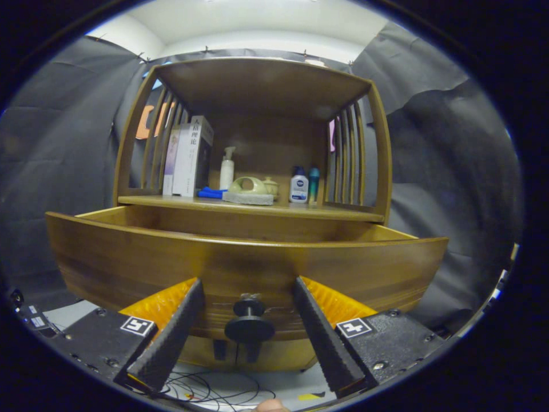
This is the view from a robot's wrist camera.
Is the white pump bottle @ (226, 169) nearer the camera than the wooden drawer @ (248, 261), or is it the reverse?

The wooden drawer.

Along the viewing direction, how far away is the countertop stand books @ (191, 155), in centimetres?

44.6 centimetres.

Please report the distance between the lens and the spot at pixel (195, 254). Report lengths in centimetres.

13.0 centimetres.

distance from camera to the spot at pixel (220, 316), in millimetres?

136 millimetres.

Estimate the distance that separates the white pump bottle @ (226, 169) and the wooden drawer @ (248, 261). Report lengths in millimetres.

492 millimetres.

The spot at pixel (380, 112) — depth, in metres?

0.313 metres.

